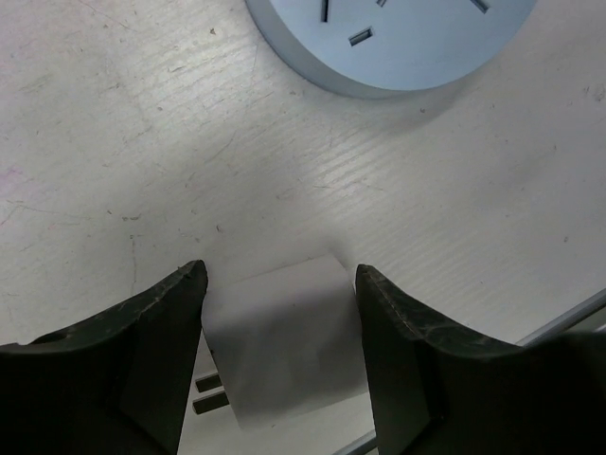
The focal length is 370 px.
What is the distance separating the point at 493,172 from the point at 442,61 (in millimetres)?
69

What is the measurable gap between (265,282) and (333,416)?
3.68 inches

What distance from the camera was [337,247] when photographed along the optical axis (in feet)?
0.53

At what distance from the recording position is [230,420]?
0.577 feet

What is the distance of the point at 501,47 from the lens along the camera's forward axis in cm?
12.1

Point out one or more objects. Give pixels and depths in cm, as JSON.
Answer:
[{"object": "white plug", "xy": [284, 341], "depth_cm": 13.2}, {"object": "round socket block", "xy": [398, 47], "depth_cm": 11.5}]

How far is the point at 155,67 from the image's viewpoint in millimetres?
130

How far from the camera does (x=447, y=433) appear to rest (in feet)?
0.22

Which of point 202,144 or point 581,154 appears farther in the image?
point 581,154

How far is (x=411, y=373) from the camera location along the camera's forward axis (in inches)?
3.09

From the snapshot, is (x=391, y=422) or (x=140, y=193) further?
(x=140, y=193)

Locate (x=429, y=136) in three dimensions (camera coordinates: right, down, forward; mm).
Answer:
(56, -39, 155)

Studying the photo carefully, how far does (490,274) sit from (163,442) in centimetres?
15.7

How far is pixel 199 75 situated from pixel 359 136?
0.07 metres

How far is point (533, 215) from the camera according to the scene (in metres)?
0.18

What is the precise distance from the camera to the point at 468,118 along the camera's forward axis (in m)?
0.16

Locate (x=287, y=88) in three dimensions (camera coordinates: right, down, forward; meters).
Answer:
(-0.003, -0.054, 0.140)

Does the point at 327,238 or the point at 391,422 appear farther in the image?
the point at 327,238
